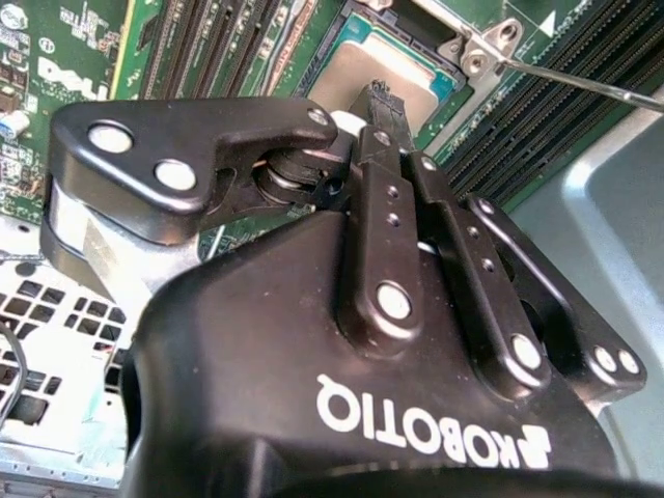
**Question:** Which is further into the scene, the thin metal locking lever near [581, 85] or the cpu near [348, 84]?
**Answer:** The cpu.

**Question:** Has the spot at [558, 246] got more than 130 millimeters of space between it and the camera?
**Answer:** Yep.

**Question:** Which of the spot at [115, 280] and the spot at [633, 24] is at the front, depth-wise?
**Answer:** The spot at [115, 280].

